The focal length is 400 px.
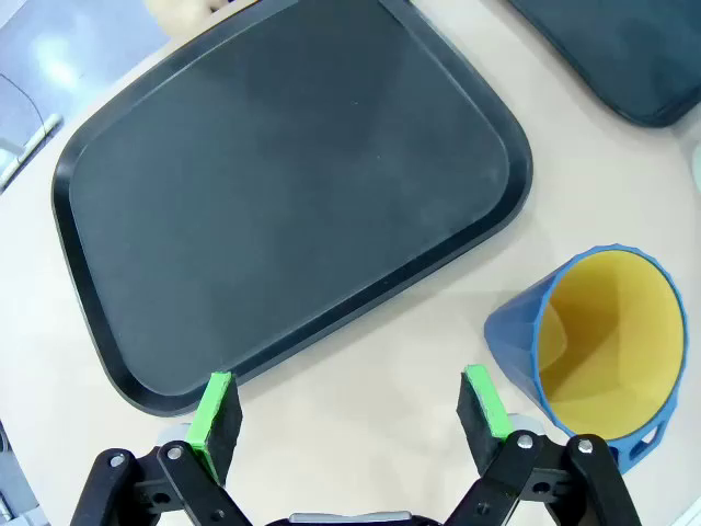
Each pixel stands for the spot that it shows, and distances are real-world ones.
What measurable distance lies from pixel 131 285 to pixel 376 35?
0.270 metres

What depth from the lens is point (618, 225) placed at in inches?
9.46

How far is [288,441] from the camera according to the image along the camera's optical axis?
24.7 cm

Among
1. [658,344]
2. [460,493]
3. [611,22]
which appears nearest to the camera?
[658,344]

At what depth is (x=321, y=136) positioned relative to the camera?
26.7cm

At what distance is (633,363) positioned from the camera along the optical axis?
0.154 meters

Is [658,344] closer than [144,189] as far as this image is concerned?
Yes

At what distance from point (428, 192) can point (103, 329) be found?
26.1 cm

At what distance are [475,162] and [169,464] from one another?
246 millimetres

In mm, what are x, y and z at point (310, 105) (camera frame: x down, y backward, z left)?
(-119, -272, 29)

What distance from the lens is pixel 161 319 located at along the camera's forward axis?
26.3 centimetres

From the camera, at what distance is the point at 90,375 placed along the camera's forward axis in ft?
0.884

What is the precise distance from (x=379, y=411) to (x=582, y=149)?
23.6 cm

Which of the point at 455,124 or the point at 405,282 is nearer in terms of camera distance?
the point at 405,282

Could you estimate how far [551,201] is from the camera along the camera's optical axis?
24.8cm

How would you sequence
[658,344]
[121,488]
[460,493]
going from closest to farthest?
1. [121,488]
2. [658,344]
3. [460,493]

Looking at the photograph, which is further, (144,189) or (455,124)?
(144,189)

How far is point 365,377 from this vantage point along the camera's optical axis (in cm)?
24.8

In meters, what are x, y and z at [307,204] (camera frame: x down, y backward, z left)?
(-0.043, -0.262, 0.028)

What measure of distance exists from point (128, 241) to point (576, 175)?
0.339m

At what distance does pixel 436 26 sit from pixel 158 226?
259 mm

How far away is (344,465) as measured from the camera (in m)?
0.241

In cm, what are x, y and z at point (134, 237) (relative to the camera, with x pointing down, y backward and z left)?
(-2.5, -27.4, 16.6)
